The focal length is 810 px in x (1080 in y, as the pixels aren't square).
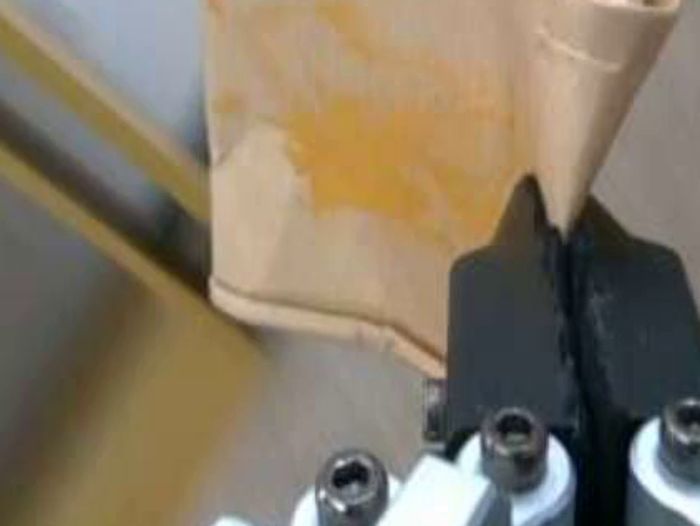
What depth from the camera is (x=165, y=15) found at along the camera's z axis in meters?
1.308

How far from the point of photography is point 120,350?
950mm

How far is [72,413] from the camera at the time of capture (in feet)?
3.163

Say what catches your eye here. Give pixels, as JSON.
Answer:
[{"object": "box", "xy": [393, 115]}]

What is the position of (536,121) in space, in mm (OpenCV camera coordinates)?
(32, -18, 133)

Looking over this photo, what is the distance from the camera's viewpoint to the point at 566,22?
11.9 centimetres

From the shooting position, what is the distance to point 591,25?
0.382 ft

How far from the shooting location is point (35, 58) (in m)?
0.779

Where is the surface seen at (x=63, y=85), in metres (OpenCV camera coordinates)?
(-0.259, -0.124, 0.794)

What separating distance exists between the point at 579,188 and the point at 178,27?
1258 millimetres

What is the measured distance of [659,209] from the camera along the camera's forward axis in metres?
0.556

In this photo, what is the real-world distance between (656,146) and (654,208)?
45 mm

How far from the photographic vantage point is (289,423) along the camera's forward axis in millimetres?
821
